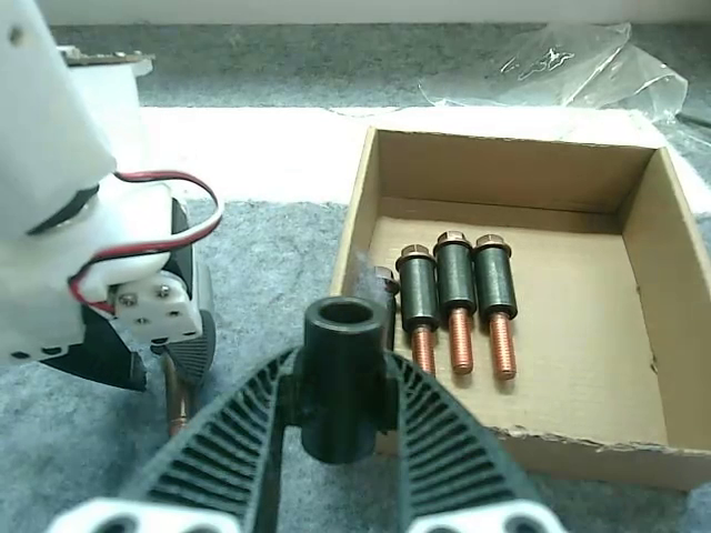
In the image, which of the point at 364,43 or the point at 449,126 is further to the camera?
the point at 364,43

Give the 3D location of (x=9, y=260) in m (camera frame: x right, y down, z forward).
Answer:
(-0.091, -0.002, 0.128)

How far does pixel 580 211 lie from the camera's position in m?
0.291

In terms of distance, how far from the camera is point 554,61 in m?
0.363

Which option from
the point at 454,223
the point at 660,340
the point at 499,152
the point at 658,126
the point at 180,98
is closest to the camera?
the point at 660,340

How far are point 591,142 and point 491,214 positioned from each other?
0.210ft

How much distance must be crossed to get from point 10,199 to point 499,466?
0.388ft

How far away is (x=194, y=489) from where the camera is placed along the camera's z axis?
82 millimetres

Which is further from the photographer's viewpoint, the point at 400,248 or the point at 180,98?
the point at 180,98

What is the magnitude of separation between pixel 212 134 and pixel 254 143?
0.031m

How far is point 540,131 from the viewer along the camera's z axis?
34.0cm

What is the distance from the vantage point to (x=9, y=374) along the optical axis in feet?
0.766

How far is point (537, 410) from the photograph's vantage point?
221 mm

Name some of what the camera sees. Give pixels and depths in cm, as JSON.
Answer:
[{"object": "upright black sleeve", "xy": [343, 334], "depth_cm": 11.7}, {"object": "cardboard box", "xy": [499, 151], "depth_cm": 26.5}]

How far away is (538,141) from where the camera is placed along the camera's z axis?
25.8 cm

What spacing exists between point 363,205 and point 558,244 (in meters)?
0.115

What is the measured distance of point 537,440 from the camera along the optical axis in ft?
0.554

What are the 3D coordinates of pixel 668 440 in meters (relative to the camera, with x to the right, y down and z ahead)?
(0.127, 0.073, 0.213)
